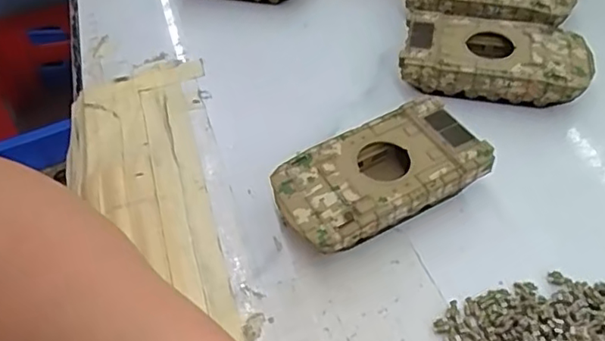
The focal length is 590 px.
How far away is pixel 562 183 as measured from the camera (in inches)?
11.60

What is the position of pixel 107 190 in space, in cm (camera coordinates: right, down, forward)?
(-10.1, 1.0, 29.7)

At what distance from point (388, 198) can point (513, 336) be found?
73 mm

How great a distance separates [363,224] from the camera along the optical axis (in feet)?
0.85

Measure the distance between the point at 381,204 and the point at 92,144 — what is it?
16.9cm

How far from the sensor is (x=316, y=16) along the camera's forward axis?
0.38 m

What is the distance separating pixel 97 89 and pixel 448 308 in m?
0.24

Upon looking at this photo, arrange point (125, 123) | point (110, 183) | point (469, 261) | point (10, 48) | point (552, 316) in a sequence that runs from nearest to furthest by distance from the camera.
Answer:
point (552, 316) → point (469, 261) → point (110, 183) → point (125, 123) → point (10, 48)

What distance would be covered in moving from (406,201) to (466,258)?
0.123ft

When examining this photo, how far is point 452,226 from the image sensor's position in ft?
0.92

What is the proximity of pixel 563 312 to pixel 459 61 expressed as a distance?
5.45 inches

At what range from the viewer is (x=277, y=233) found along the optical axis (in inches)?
11.09

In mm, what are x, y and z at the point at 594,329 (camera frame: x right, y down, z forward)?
(114, 62, 240)

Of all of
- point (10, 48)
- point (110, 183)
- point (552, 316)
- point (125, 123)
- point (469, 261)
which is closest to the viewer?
point (552, 316)

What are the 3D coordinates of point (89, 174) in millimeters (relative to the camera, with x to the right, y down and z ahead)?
(-115, 2, 309)

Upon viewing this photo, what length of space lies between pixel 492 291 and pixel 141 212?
0.538ft

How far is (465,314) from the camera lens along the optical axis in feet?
0.82

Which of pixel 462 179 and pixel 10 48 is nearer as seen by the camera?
pixel 462 179

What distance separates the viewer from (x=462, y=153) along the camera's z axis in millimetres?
277

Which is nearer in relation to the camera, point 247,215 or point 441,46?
point 247,215

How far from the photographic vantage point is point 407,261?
10.62 inches

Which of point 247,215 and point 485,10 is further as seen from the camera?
point 485,10

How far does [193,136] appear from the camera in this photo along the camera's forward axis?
0.32 meters
